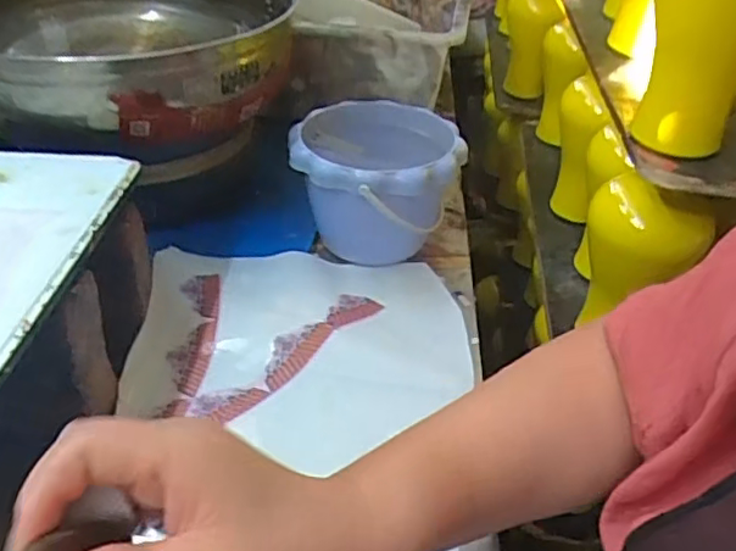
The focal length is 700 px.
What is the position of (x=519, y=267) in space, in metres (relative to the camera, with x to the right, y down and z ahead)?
(0.290, -0.015, 1.340)

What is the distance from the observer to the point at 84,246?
44.9cm

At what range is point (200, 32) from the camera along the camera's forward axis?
33.79 inches

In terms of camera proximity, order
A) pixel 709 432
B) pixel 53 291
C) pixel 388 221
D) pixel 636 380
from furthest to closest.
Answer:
1. pixel 388 221
2. pixel 53 291
3. pixel 636 380
4. pixel 709 432

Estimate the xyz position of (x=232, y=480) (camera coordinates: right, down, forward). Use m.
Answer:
(-0.050, 0.075, 0.258)

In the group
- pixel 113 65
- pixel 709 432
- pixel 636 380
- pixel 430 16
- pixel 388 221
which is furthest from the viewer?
pixel 430 16

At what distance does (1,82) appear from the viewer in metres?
0.546

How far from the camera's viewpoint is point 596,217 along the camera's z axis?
62.3cm

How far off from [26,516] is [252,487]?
7.7cm

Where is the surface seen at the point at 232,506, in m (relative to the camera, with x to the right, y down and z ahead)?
(-0.049, 0.084, 0.255)

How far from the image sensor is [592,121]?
0.831 metres

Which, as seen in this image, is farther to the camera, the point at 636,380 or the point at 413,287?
the point at 413,287

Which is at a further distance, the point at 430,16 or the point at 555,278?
the point at 430,16

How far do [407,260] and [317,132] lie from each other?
151 millimetres

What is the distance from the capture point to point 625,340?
371mm

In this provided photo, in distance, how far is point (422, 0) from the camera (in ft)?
3.776

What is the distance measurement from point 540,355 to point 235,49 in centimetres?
36.0

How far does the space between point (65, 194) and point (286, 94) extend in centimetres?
46.2

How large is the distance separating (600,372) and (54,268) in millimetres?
322

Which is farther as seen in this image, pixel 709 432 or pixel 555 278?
pixel 555 278

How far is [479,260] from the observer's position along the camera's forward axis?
1296 mm

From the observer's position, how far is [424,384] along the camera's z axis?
21.55 inches

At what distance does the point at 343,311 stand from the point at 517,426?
0.917ft
